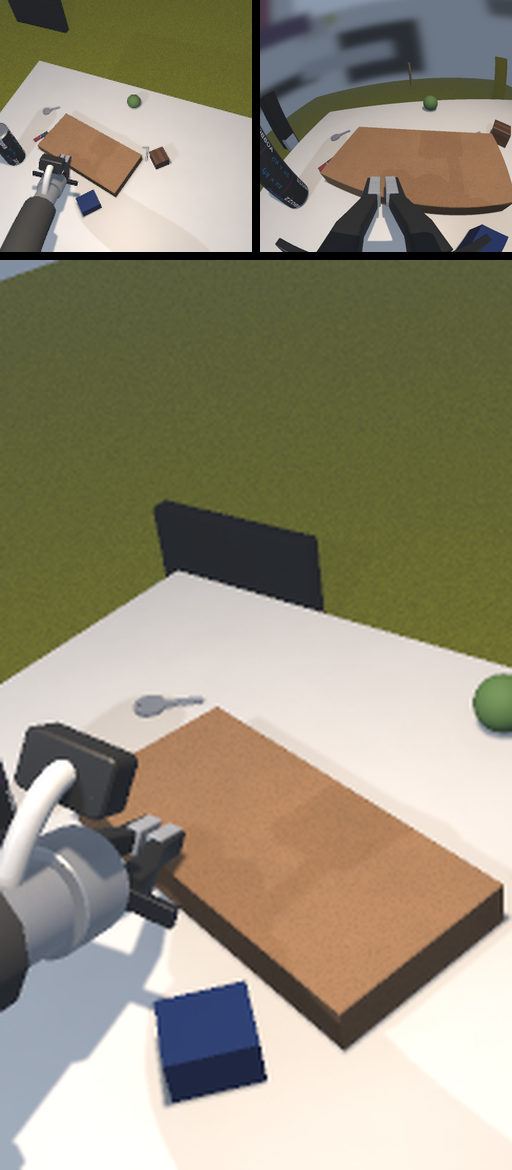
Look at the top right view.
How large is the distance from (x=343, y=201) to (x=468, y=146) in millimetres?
187

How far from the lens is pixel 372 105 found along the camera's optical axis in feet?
8.160

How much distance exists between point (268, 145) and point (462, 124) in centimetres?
34.2

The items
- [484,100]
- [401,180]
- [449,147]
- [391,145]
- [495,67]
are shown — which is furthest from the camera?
[495,67]

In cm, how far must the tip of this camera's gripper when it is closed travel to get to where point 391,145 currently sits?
7.5

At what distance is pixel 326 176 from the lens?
135mm

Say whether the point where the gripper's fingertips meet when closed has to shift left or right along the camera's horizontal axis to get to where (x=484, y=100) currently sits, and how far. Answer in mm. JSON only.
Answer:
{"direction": "right", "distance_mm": 354}

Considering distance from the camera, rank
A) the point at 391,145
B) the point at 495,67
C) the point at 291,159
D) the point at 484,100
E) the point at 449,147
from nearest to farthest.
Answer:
the point at 449,147, the point at 391,145, the point at 291,159, the point at 484,100, the point at 495,67

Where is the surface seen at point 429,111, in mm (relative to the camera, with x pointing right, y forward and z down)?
(116, 295, -38)

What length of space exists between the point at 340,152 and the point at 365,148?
0.043 meters

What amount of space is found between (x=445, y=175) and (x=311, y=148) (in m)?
0.279

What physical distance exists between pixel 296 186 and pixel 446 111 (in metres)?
0.352

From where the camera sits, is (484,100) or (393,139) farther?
(484,100)

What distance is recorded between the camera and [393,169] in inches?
5.15

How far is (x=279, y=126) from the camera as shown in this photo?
129.1cm

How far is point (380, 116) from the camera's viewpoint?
1.032 feet

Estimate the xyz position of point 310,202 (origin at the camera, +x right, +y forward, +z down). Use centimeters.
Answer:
(-11.1, 12.3, 11.5)

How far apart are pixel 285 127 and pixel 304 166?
1.909m

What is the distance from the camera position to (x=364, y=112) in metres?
0.362

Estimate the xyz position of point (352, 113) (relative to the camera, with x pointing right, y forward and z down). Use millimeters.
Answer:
(-112, 374, -43)

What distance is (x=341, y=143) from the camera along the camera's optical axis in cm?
23.9

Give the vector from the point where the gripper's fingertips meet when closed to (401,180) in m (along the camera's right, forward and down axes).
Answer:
(0.019, 0.017, 0.006)

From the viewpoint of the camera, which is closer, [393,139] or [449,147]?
[449,147]

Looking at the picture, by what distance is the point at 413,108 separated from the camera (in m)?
0.323

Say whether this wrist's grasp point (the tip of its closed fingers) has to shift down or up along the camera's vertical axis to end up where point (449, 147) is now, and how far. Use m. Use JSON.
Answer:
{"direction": "up", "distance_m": 0.024}

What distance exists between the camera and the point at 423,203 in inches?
3.52
